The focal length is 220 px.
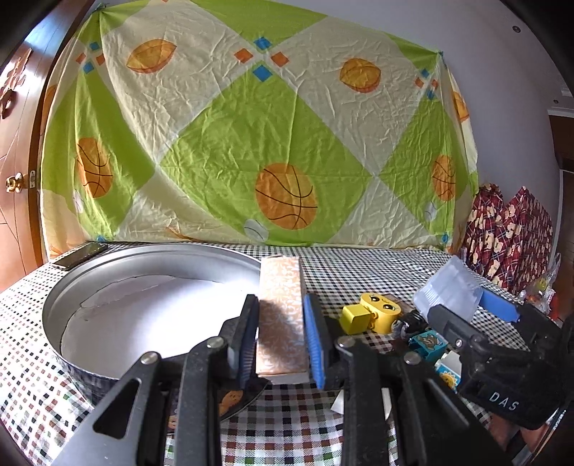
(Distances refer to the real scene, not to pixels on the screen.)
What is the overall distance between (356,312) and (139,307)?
279 millimetres

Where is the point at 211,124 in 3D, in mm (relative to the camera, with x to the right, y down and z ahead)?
(-155, -271, 421)

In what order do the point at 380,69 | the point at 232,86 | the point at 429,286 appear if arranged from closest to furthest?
the point at 429,286 < the point at 232,86 < the point at 380,69

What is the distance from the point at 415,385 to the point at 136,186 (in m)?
0.587

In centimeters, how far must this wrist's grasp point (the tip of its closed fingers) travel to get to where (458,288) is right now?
15.5

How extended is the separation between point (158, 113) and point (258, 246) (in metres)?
0.422

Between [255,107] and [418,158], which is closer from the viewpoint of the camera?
[255,107]

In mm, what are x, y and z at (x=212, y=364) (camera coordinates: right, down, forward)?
(-24, 42, 67)

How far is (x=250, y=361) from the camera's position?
80mm

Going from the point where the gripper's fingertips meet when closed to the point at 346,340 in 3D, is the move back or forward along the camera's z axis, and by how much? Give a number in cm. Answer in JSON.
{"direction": "back", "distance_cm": 5.2}

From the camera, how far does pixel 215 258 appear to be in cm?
32.8

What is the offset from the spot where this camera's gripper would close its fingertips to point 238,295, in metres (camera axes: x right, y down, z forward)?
(-0.059, 0.038, 0.173)

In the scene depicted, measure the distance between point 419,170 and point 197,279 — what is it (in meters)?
0.665

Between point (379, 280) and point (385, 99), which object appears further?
point (385, 99)

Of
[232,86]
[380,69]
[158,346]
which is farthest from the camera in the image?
[380,69]

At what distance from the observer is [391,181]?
54.4cm

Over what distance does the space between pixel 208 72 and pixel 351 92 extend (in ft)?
1.191

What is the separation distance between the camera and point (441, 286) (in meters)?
0.139

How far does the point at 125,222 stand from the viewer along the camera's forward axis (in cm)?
45.1

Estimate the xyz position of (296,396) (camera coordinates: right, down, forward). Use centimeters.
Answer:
(1.3, 13.1, 15.6)

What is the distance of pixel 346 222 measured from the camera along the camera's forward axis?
22.10 inches

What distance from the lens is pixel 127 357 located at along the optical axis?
6.18 inches

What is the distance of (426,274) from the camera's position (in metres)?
0.446

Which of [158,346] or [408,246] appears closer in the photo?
[158,346]

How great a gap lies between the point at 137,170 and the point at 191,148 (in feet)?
0.501

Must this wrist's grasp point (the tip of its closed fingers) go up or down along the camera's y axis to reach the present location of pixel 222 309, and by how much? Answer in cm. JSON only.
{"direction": "down", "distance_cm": 4.9}

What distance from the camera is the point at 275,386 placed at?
166mm
